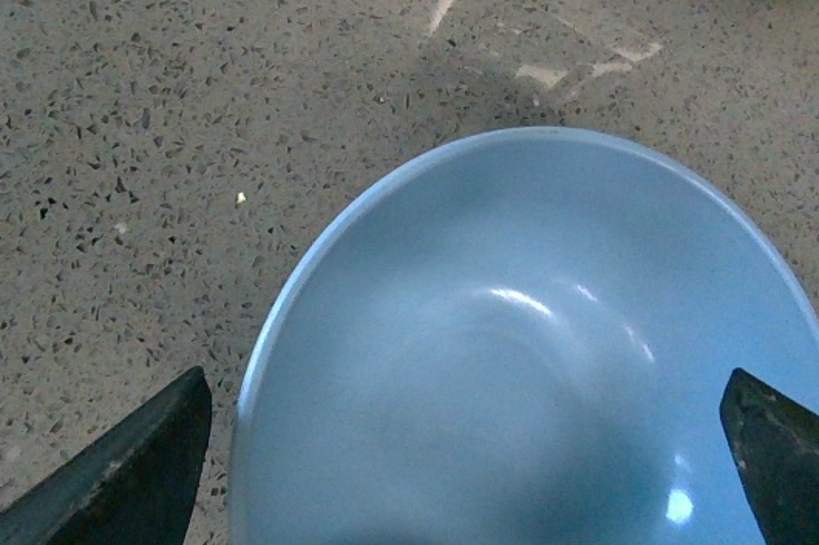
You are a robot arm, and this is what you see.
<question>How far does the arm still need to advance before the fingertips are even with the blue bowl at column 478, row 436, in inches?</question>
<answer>1.3</answer>
